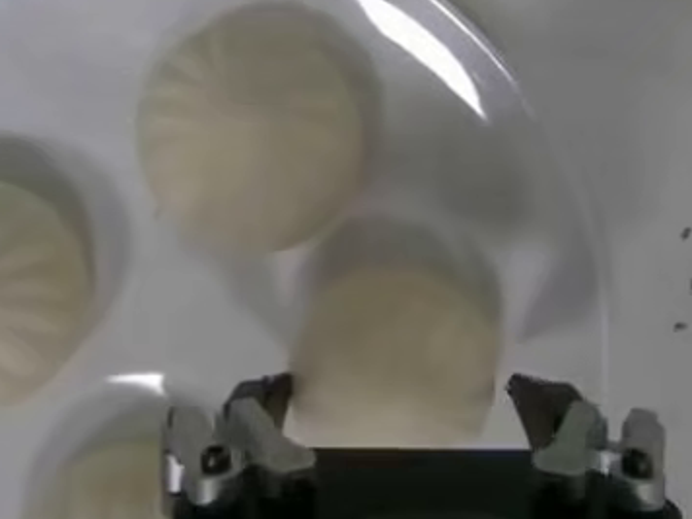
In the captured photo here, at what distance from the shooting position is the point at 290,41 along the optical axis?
22.8cm

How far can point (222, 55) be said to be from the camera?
221 millimetres

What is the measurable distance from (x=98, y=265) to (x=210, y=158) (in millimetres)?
62

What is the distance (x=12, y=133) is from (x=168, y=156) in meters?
0.058

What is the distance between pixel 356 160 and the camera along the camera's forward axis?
0.232 metres

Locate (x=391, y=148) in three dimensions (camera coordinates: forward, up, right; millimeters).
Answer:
(244, 42, 18)

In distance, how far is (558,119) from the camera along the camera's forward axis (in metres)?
0.257

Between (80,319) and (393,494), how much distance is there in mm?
127

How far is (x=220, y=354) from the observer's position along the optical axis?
24.6 cm

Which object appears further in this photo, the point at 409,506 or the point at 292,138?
the point at 292,138

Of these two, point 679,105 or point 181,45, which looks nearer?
point 181,45

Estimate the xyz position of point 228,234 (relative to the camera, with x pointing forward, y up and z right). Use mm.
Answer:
(228, 9, -41)

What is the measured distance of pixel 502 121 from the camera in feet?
0.787

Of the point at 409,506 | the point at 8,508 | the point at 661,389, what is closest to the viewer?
the point at 409,506

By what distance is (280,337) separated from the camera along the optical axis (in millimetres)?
248

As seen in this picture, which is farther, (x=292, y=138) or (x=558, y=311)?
(x=558, y=311)

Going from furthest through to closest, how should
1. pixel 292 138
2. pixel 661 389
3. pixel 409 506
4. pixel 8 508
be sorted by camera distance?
1. pixel 661 389
2. pixel 8 508
3. pixel 292 138
4. pixel 409 506

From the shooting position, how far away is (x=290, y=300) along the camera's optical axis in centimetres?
24.7

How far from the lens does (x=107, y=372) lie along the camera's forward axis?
24.2 cm

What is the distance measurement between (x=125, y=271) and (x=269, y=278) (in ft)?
0.172

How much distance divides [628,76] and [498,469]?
0.185 m

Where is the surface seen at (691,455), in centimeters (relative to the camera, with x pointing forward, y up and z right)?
(27.1, -8.4, 14.8)

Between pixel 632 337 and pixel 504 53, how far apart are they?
12.9cm
